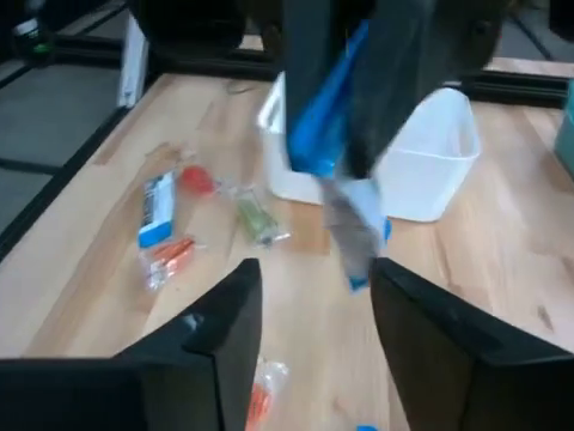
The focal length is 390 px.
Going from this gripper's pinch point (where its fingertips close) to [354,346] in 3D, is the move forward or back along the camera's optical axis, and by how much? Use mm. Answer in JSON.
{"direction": "forward", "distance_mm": 170}

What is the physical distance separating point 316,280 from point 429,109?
0.234m

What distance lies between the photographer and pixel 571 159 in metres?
0.431

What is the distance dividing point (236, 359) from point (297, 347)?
8.66 inches

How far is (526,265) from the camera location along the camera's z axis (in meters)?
0.340

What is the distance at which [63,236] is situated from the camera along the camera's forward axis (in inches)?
13.69

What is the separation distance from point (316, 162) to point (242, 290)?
0.102 ft

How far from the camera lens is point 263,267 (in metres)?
0.330

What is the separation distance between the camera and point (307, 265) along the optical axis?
333mm

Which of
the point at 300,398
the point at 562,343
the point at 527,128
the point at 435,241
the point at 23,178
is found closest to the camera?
the point at 300,398

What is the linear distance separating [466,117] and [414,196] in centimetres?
9.8

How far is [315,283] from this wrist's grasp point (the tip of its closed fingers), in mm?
214

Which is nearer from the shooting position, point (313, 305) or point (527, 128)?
point (313, 305)

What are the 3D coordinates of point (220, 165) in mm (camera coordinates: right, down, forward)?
(-73, -55, 432)

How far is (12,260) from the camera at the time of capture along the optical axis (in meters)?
0.325

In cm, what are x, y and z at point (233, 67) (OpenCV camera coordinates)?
(-8.0, -22.3, 58.4)

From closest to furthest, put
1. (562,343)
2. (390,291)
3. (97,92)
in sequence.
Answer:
(390,291), (562,343), (97,92)

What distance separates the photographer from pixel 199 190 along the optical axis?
39.8cm

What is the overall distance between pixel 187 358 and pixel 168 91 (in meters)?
0.562

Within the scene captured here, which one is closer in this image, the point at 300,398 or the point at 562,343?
the point at 300,398

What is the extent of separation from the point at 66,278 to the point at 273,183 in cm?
19.6

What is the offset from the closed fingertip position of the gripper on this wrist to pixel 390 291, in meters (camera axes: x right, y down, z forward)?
(0.013, 0.000, -0.017)

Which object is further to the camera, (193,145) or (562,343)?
(193,145)

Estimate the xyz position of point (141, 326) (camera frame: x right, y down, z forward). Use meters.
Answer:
(-0.107, 0.081, 0.286)

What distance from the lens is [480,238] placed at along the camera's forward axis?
0.362 metres

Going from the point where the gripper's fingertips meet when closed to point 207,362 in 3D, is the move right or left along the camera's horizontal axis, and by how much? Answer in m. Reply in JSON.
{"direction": "left", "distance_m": 0.023}

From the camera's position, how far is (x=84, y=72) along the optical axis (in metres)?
0.632
